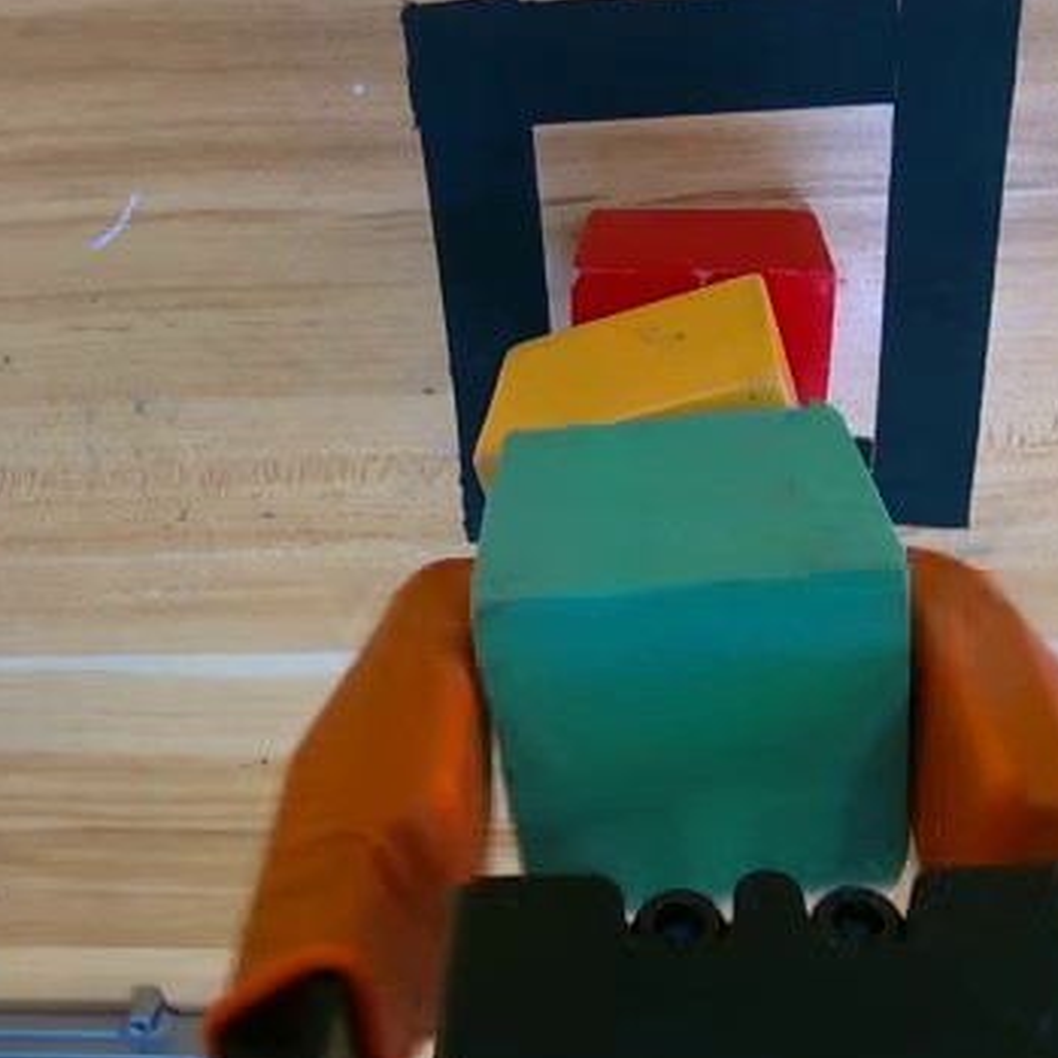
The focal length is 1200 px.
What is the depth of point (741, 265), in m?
0.182
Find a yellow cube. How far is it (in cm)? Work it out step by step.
Location: (698, 353)
Edges: (490, 411), (781, 338)
Apparent size = sqrt((781 - 490)^2 + (411 - 338)^2) = 300 px
Real size: about 3.9 cm
Depth = focal length * real size / apparent size = 1200 * 3.9 / 300 = 15.6 cm
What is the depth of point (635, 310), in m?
0.166
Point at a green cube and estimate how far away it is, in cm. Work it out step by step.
Location: (692, 604)
Edges: (482, 678), (907, 637)
Apparent size = sqrt((907 - 482)^2 + (678 - 637)^2) = 427 px
Real size: about 4.1 cm
Depth = focal length * real size / apparent size = 1200 * 4.1 / 427 = 11.5 cm
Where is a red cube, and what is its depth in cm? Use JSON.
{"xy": [638, 256], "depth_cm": 18.8}
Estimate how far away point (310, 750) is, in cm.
10.9
